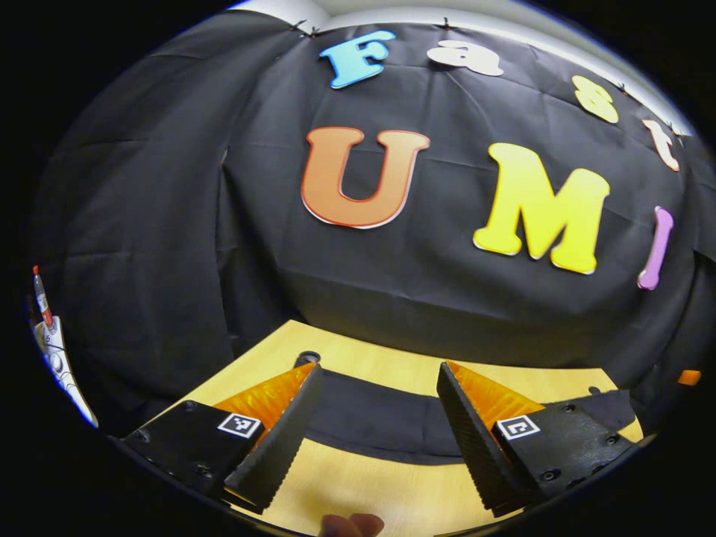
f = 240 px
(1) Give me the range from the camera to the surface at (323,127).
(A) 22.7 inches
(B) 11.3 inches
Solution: A
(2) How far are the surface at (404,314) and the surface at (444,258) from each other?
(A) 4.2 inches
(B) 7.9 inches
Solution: B
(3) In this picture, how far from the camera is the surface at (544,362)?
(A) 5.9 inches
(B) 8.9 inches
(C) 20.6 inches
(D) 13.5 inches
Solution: C
